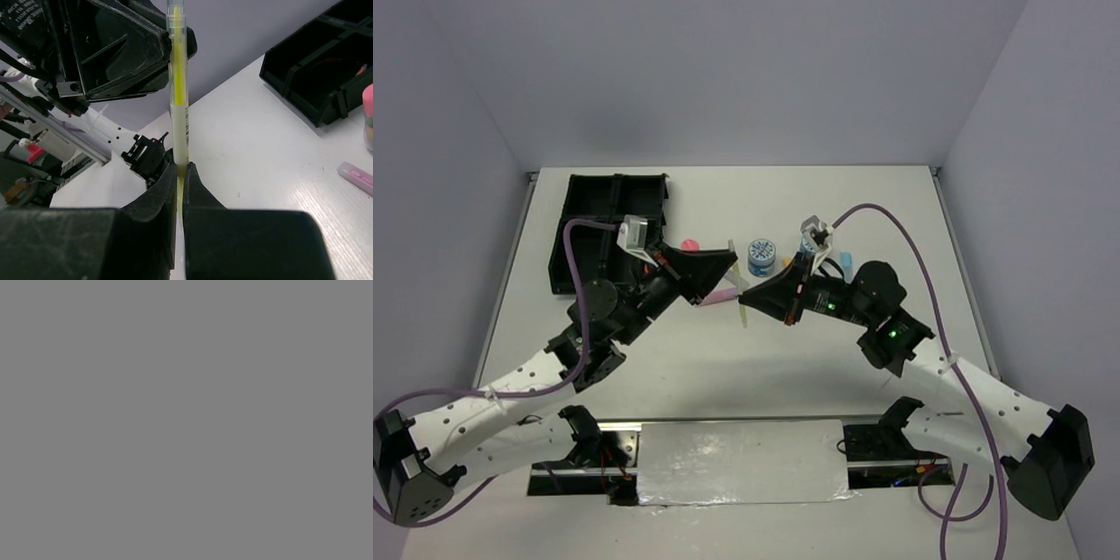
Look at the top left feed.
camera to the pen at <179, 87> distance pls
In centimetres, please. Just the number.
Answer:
12.1
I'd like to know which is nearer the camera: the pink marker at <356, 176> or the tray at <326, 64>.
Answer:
pink marker
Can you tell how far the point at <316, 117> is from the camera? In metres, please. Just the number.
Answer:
0.420
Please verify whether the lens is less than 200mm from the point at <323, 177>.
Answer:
no
